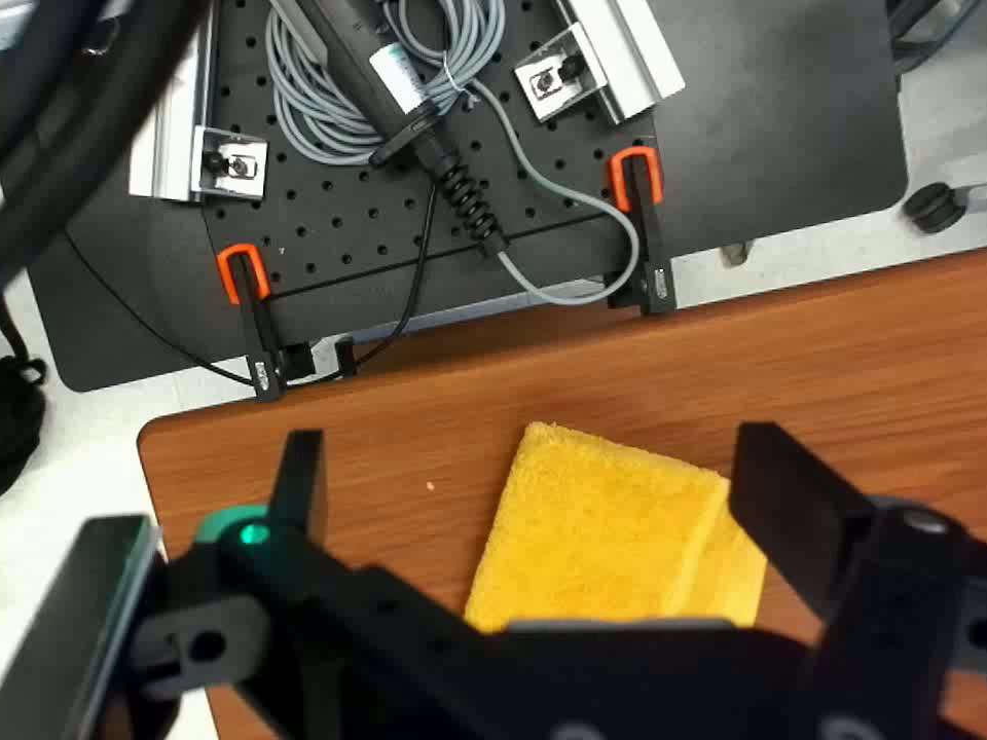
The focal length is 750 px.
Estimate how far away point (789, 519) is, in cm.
14.0
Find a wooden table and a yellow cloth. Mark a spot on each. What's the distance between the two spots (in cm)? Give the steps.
Wooden table: at (927, 380), depth ≈ 48.7 cm
Yellow cloth: at (608, 534), depth ≈ 49.3 cm
Difference in the image plane ≈ 22.8 cm
Depth difference = 49.3 - 48.7 = 0.6 cm
Distance = √(difference in the image plane² + depth difference²) = √(22.8² + 0.6²) = 22.8 cm
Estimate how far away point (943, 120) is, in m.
1.197
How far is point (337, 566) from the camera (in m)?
0.103
